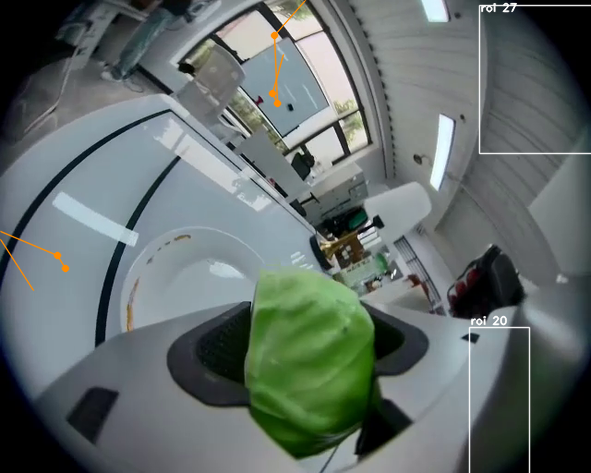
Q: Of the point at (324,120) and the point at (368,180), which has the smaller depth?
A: the point at (324,120)
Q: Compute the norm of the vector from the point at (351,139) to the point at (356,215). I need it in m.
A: around 2.05 m
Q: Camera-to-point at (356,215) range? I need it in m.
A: around 3.88 m
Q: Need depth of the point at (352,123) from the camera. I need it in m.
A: around 2.43 m
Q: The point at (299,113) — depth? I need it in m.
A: around 1.87 m
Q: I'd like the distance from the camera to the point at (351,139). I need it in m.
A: around 2.74 m
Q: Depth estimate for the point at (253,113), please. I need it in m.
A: around 1.93 m
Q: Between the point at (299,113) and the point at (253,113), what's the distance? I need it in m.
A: around 0.82 m
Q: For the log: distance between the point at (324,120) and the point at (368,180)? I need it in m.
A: around 1.97 m
